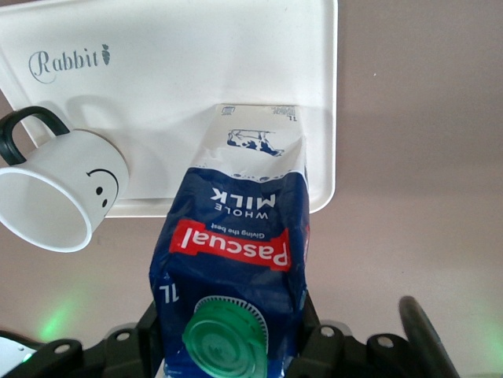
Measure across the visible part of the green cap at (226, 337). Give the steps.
Real size: about 3.2 cm
Endpoints: (182, 337), (266, 337)
Apparent size = 266 - 182 = 84 px
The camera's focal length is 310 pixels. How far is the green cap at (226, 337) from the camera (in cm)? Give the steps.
Depth = focal length * real size / apparent size = 310 * 3.2 / 84 = 11.8 cm
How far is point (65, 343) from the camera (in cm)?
10.5
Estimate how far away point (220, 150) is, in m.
0.20
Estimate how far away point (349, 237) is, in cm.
34.9
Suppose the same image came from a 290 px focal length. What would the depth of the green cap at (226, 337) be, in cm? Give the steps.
Depth = focal length * real size / apparent size = 290 * 3.2 / 84 = 11.0 cm
